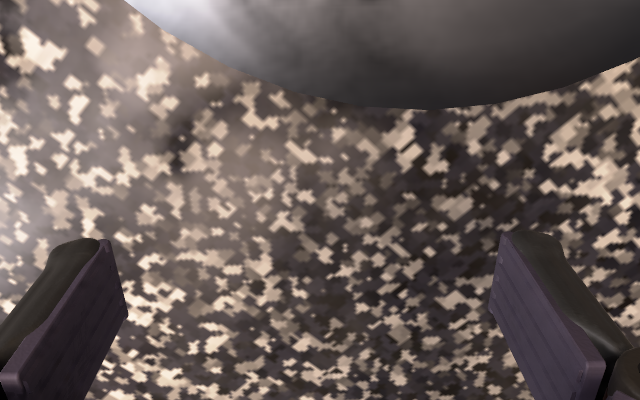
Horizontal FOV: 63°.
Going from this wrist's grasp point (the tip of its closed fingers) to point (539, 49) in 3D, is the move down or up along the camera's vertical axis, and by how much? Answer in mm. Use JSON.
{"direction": "up", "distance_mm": 44}

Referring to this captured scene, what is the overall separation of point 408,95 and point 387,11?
0.02 meters

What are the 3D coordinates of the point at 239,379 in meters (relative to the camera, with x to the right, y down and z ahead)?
(-0.032, 0.072, 0.209)

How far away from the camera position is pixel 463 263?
0.18 m

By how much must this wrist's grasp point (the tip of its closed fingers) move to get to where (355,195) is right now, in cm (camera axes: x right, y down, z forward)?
(1.5, -2.0, 3.5)

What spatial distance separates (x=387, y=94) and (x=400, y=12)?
0.01 m

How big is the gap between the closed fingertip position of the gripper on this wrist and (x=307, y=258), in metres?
0.05

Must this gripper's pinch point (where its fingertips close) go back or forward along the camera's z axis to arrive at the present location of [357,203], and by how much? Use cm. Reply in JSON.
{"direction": "forward", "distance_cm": 3.6}

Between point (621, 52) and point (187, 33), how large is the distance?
7.4 centimetres

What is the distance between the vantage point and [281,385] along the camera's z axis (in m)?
0.21

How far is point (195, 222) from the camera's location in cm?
17.4

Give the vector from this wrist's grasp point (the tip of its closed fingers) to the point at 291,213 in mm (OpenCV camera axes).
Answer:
(-6, -14, 38)

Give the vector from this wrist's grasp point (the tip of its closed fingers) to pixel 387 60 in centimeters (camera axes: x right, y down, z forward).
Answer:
(1.5, -4.2, -4.8)

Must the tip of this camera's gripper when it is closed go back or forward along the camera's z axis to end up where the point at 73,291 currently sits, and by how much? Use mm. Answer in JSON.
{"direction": "back", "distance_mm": 24}

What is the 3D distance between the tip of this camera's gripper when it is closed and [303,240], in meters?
0.04

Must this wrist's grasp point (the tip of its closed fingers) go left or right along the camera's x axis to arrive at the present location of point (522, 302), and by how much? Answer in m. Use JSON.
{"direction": "right", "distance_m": 0.049}

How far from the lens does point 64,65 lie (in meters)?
0.15

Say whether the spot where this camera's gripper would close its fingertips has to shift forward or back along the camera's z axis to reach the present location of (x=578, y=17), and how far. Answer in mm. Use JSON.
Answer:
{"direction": "back", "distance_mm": 52}

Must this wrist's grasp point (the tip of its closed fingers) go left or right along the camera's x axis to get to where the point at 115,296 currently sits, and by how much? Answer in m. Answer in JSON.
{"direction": "left", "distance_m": 0.048}

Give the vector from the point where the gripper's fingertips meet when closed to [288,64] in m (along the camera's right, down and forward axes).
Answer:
(-0.002, -0.042, -0.046)
